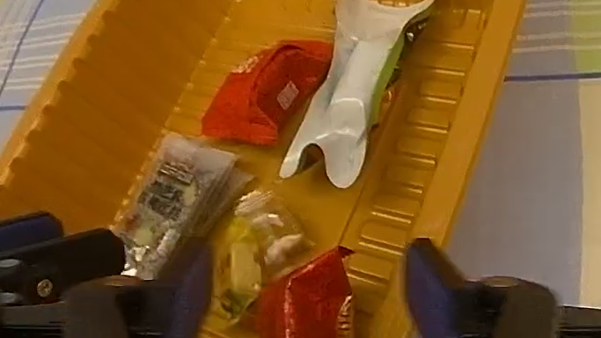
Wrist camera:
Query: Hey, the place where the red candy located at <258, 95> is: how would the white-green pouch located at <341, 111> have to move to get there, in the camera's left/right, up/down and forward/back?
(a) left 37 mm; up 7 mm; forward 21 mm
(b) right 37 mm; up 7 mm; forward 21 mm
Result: a
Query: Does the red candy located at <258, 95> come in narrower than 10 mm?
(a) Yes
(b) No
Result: b
